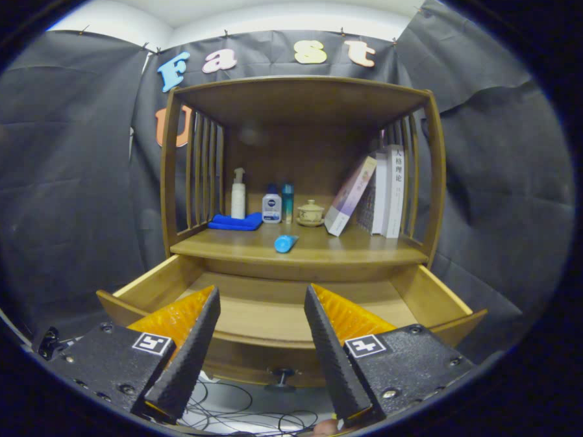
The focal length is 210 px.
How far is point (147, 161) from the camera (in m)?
0.992
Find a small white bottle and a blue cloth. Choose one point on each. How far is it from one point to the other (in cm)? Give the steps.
Small white bottle: at (272, 204), depth ≈ 64.6 cm
Blue cloth: at (221, 223), depth ≈ 57.1 cm
Difference across the image ≈ 15.9 cm
Depth difference = 64.6 − 57.1 = 7.5 cm
Straight-line distance = √(difference across the image² + depth difference²) = √(15.9² + 7.5²) = 17.6 cm
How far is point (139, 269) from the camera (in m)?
1.001
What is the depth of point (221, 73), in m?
1.008
